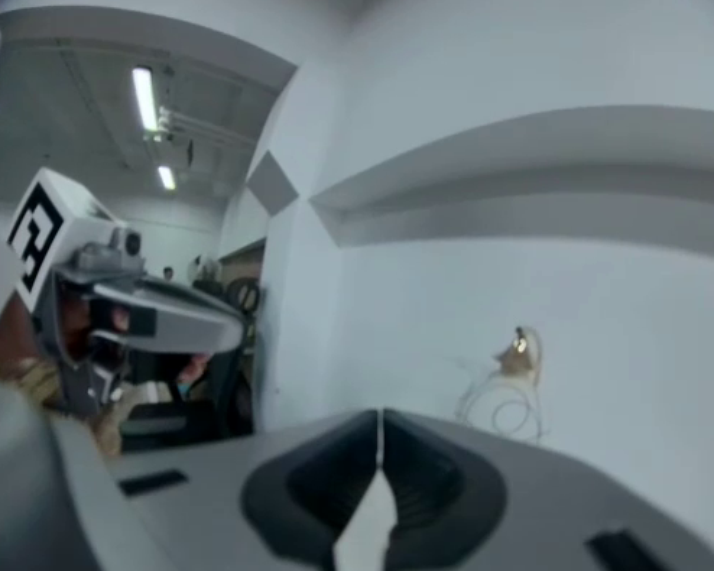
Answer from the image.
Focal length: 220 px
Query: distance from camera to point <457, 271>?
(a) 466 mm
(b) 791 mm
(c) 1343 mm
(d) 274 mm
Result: a
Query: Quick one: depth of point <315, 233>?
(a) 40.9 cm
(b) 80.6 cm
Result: b
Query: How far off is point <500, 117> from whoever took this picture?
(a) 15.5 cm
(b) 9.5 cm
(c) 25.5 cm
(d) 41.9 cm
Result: c
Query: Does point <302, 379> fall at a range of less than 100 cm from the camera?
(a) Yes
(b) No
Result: a
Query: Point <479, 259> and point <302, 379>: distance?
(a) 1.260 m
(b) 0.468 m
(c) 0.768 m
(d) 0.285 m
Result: c
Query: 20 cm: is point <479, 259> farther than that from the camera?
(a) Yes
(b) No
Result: a
